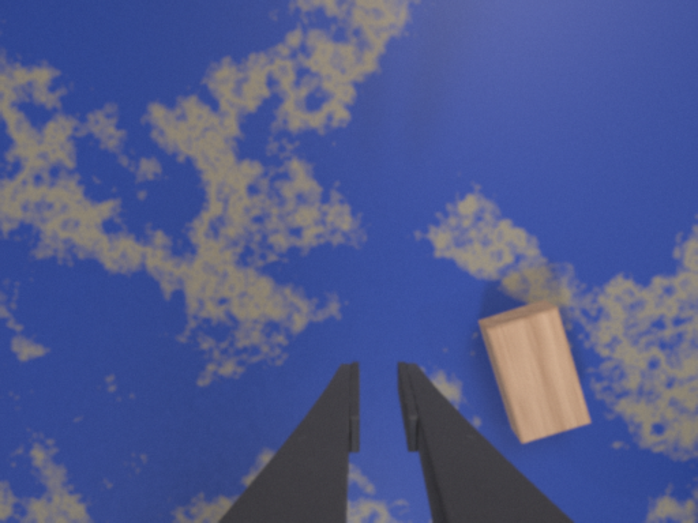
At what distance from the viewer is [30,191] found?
21.1 centimetres

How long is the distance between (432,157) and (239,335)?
0.103 m

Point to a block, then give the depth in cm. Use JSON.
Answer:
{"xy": [535, 371], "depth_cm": 20.1}

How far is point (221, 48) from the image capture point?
0.204m

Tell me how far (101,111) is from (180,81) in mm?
33

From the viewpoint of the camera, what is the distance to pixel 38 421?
0.731ft

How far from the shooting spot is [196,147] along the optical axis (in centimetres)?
20.8

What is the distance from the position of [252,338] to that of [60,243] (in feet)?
0.275

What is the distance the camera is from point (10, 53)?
205 mm

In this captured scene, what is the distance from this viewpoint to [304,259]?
213mm

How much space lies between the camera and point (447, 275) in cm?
21.3

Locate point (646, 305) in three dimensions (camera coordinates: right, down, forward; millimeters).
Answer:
(116, 17, 213)

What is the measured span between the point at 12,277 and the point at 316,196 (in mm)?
125

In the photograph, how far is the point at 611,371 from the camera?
21.6 centimetres

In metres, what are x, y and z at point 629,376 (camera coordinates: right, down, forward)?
(0.111, 0.046, 0.217)
